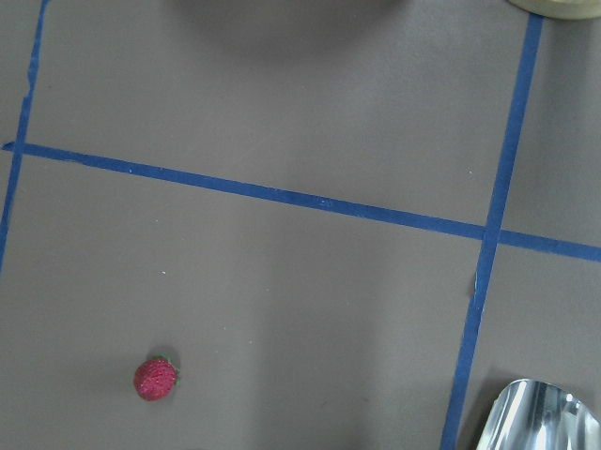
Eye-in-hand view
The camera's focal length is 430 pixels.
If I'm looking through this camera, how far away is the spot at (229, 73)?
34 centimetres.

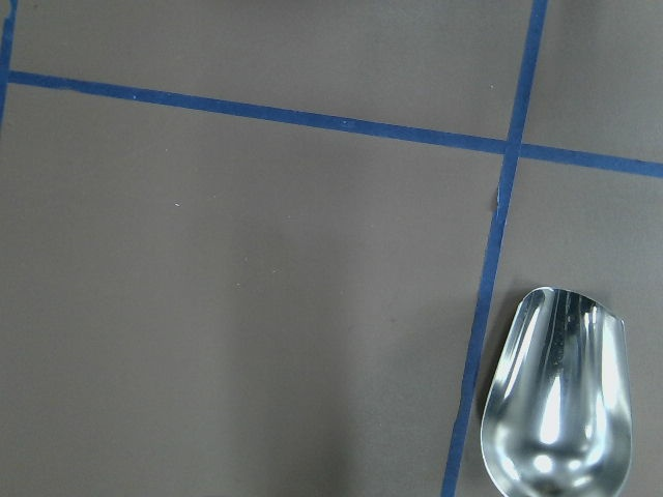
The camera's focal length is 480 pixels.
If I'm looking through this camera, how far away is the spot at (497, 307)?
35 centimetres.

